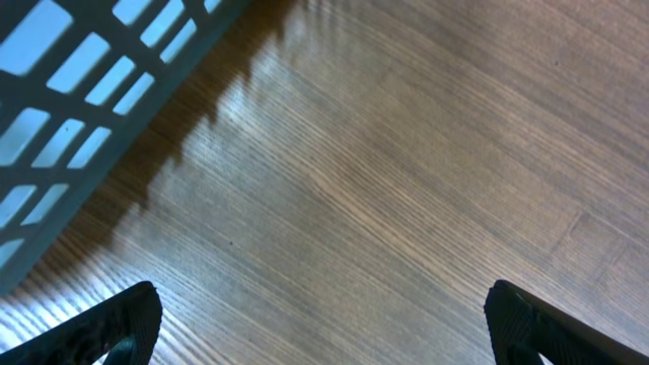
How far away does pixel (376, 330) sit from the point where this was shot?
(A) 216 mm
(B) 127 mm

(A)

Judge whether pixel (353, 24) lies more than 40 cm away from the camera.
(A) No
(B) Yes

(A)

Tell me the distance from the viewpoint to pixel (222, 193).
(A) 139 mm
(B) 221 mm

(B)

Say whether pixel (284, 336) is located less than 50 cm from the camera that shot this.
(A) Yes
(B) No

(A)

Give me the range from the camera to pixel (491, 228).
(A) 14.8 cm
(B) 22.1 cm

(B)

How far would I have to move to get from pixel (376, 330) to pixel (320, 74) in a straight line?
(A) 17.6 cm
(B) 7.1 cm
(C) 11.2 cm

(A)

